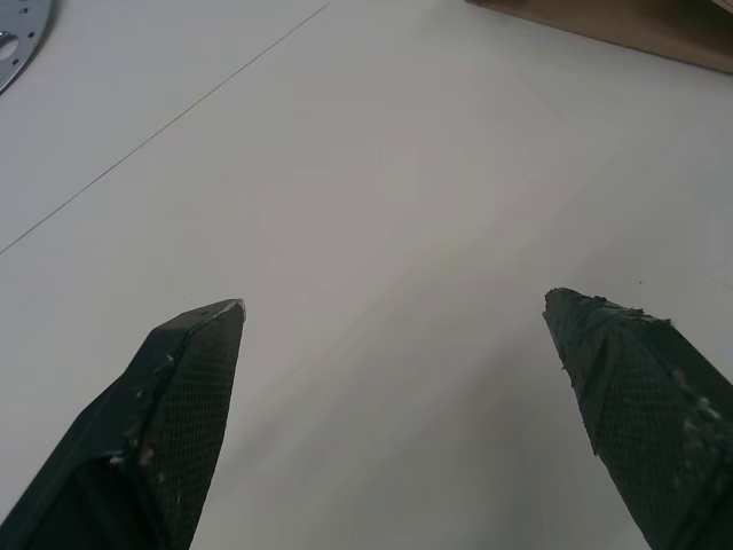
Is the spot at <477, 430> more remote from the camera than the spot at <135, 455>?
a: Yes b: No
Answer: a
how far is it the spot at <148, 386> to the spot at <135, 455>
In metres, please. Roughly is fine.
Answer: 0.01 m.
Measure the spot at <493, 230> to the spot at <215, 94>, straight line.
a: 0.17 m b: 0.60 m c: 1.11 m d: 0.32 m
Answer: a
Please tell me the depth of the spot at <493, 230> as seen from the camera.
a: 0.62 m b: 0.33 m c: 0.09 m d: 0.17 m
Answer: d
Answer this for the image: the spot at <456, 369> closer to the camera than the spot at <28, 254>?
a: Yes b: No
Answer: a
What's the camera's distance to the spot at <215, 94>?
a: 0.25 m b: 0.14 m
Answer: a
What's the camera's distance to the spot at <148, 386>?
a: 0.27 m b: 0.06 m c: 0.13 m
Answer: b
